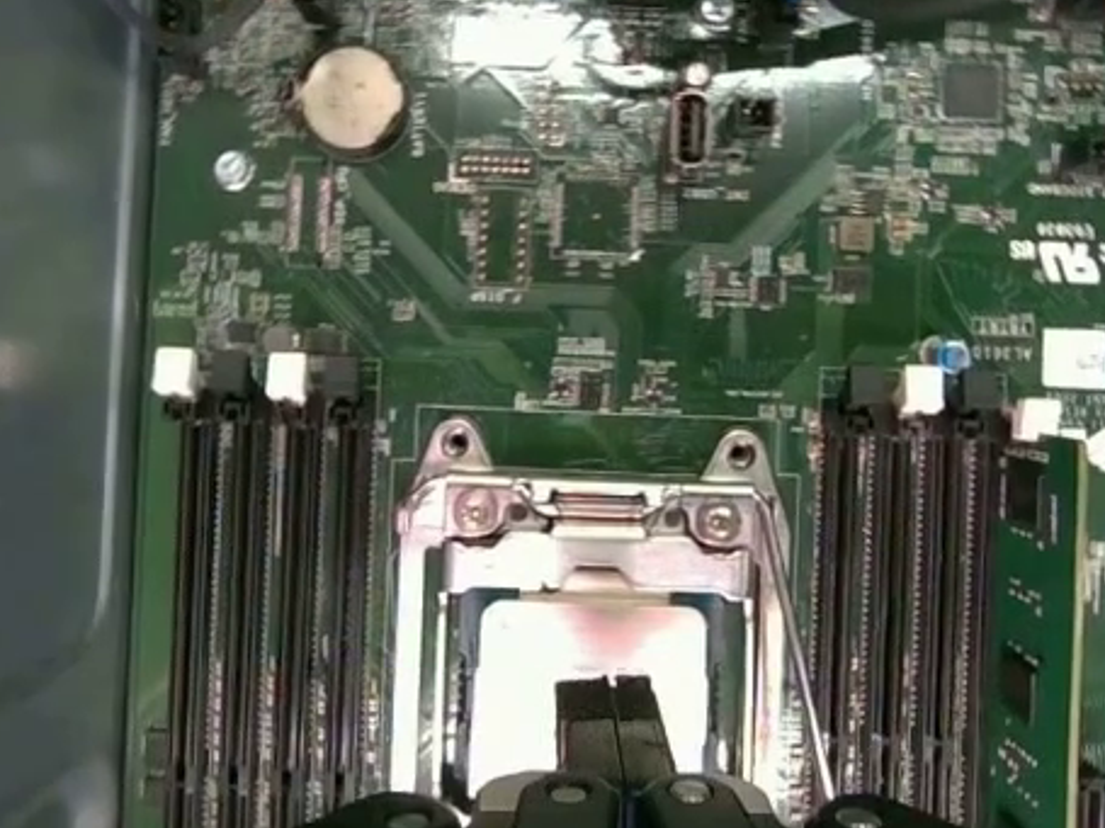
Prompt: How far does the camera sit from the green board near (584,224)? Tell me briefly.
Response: Somewhere near 191 millimeters.

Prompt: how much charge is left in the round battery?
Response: i can't tell how much charge it has from a photo.

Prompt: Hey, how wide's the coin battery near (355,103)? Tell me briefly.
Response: 22 millimeters, roughly.

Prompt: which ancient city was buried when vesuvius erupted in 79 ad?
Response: pompeii was buried by that eruption, along with nearby herculaneum.

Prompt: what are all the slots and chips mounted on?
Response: a green circuit board

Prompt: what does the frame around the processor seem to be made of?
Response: it looks like shiny silver metal.

